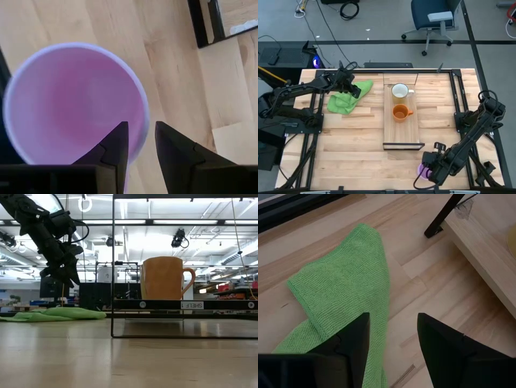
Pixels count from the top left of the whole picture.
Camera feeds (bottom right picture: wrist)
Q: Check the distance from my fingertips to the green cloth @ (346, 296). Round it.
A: About 9 centimeters
